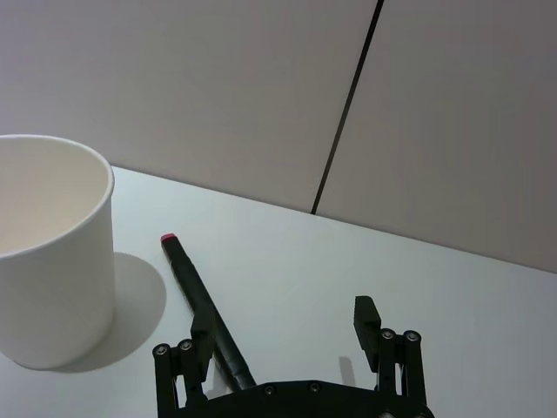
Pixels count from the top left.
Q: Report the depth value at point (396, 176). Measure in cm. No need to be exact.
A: Roughly 31 cm.
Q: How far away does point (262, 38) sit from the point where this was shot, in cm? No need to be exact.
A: It's 25 cm away.
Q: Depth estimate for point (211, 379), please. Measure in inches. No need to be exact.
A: Its depth is about 8 in.
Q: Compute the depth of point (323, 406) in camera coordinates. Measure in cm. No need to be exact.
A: Looks like 10 cm.
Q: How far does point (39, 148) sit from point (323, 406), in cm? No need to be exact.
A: Close to 19 cm.
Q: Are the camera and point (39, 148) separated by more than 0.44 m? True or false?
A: false
